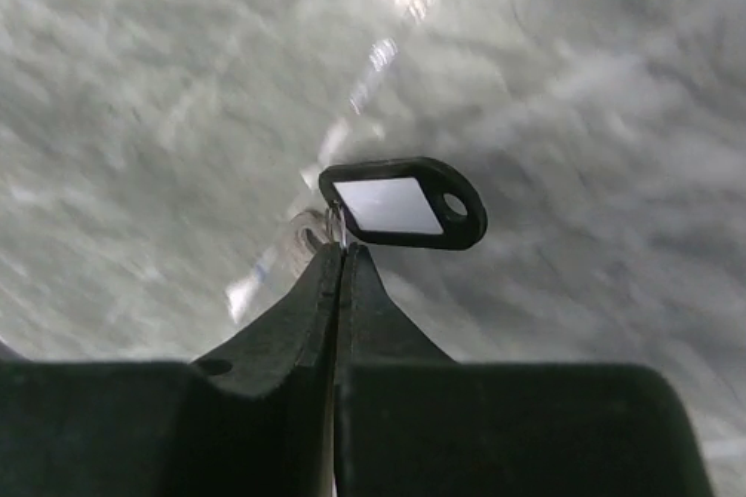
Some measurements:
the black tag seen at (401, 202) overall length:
40 mm.
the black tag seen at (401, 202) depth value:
141 mm.
